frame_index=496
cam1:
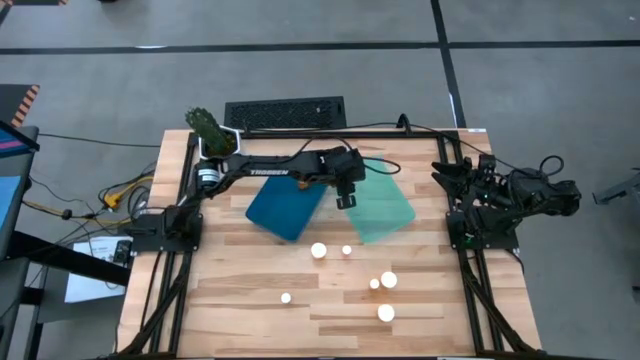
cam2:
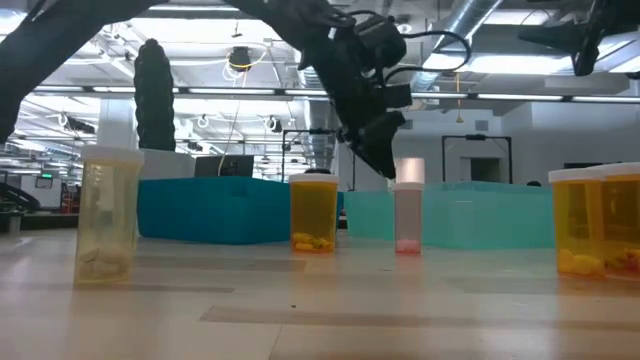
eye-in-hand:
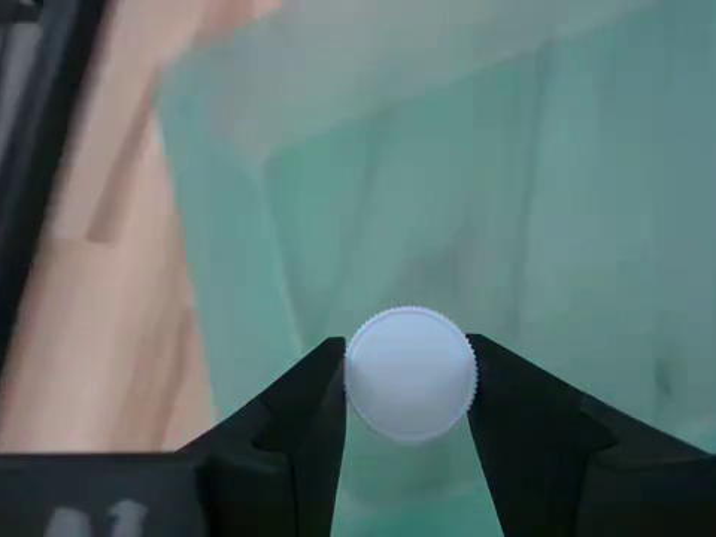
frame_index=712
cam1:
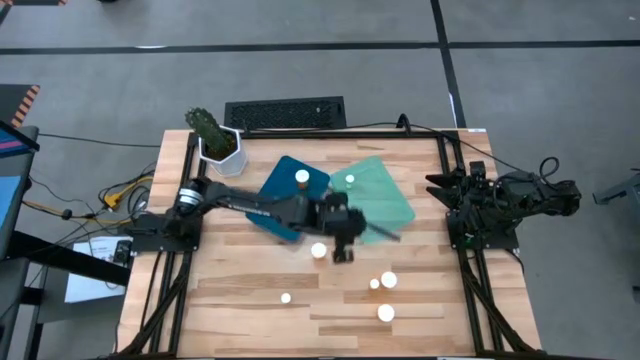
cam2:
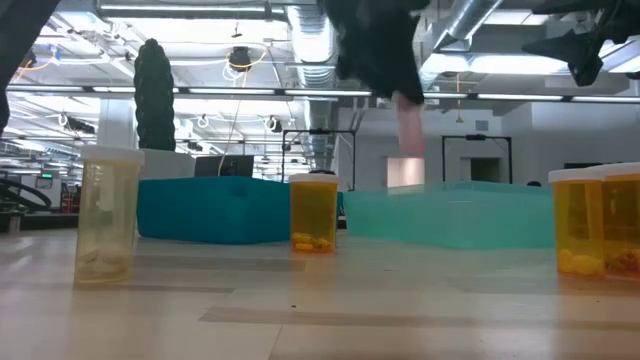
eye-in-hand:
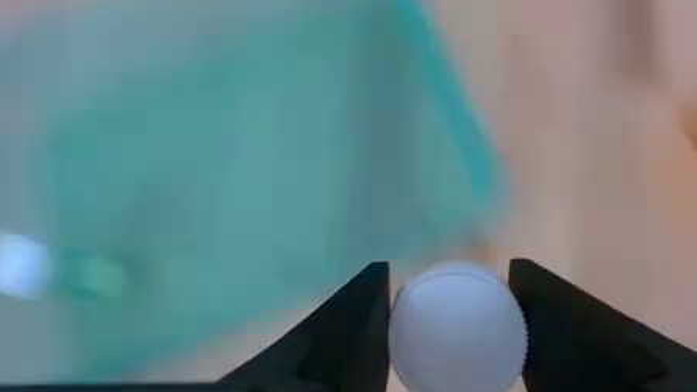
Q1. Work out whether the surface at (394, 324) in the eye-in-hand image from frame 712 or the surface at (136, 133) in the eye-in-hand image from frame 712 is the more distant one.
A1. surface at (136, 133) in the eye-in-hand image from frame 712

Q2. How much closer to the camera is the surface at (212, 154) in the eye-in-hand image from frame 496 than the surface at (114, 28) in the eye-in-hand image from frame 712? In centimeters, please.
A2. 11.1

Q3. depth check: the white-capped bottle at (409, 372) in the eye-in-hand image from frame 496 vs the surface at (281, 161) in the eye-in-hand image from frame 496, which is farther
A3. surface at (281, 161) in the eye-in-hand image from frame 496

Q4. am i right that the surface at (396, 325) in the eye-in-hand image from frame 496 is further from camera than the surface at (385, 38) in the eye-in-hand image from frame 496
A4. no

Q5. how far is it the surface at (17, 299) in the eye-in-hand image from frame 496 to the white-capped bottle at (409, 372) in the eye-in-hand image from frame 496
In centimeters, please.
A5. 24.5

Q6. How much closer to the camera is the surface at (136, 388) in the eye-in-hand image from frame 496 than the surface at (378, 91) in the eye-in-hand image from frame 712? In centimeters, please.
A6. 6.6

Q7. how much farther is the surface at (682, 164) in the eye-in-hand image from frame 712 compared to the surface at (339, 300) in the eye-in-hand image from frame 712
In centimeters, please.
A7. 15.3

